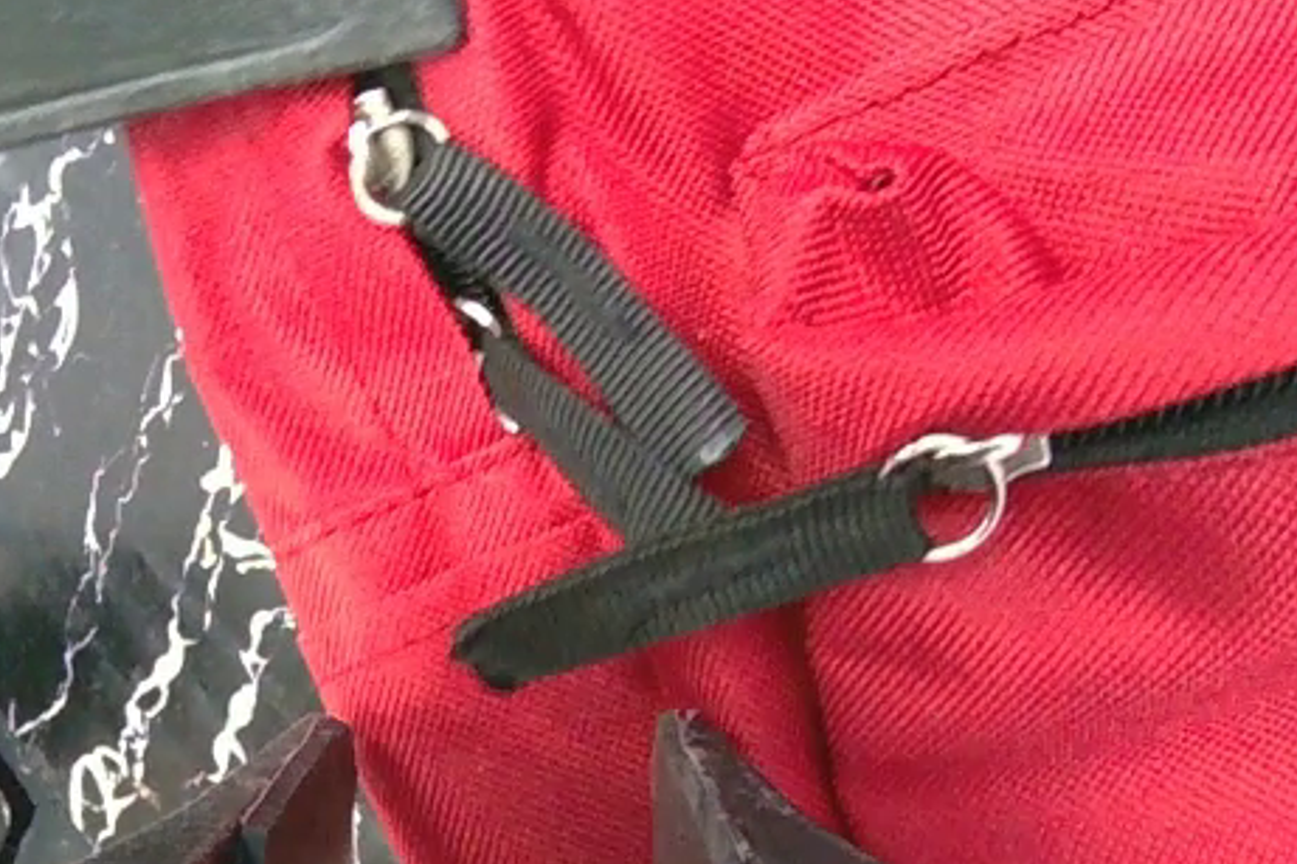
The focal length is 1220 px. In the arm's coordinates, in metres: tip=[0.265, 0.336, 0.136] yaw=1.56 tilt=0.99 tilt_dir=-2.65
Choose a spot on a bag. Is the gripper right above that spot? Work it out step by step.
Bag: pixel (1174, 234)
Going straight down, the gripper lands at: (495, 742)
Gap right in the picture ≈ 0.070 m
Gap up in the picture ≈ 0.057 m
Picture right, in the arm's axes = (cos(yaw), sin(yaw)) = (cos(1.56), sin(1.56)) = (0.011, 1.000)
Picture up, in the arm's axes = (-sin(yaw), cos(yaw)) = (-1.000, 0.011)
Move = gap right × picture right + gap up × picture up = 0.070 × (0.011, 1.000) + 0.057 × (-1.000, 0.011) = (-0.056, 0.071) m
New position = tip + move = (0.265, 0.336) + (-0.056, 0.071) = (0.209, 0.407) m
Length of the move = √((-0.056)² + 0.071²) = 0.090 m
Lined up (within 0.02 m)? 0.090 ≥ 0.02, so no
